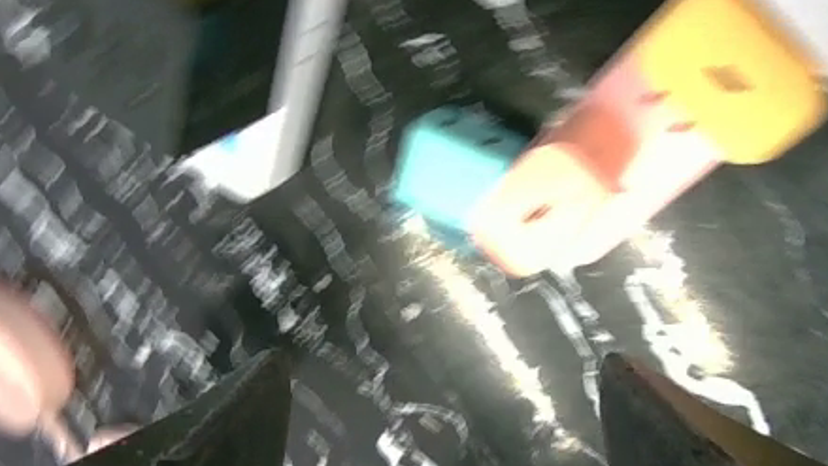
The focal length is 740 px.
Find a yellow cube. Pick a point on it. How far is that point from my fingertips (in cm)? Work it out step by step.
Where the fingertips would meet: pixel (443, 368), depth ≈ 14.9 cm
Yellow cube: pixel (732, 70), depth ≈ 17.6 cm
Ahead = object depth − fingertip depth = 17.6 − 14.9 = 2.7 cm
Right of the fingertips ≈ 6.9 cm
Down from the fingertips ≈ -6.7 cm
Distance = √(ahead² + right² + down²) = √(2.7² + 6.9² + (-6.7)²) = 10.0 cm
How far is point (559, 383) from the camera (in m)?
0.330
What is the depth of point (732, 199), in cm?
26.0
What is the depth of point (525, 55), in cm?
26.9
